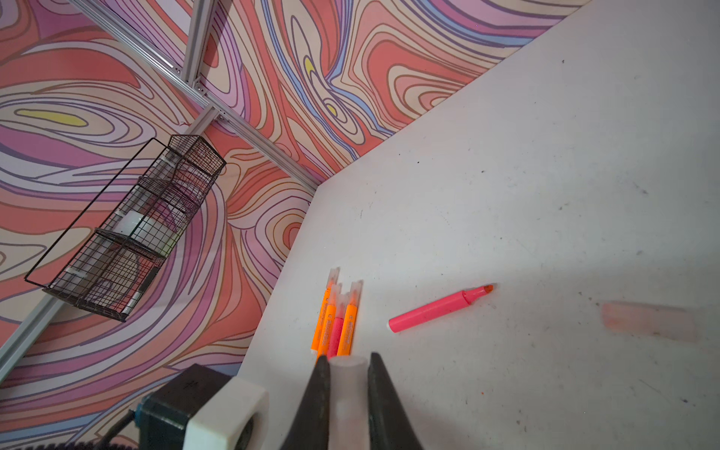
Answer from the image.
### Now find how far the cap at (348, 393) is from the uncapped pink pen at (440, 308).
~20.4 centimeters

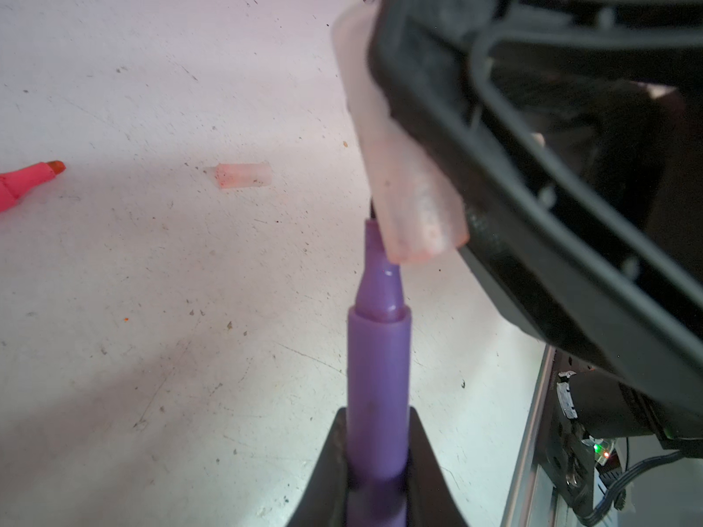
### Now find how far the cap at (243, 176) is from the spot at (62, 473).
~16.3 centimeters

